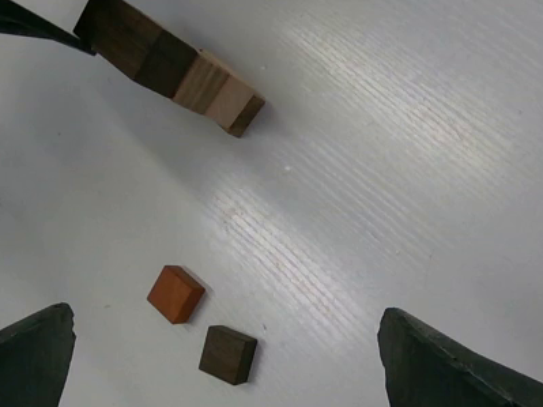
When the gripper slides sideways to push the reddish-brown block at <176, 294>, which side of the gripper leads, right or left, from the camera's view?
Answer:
left
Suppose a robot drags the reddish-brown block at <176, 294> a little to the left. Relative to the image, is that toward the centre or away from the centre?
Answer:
away from the centre
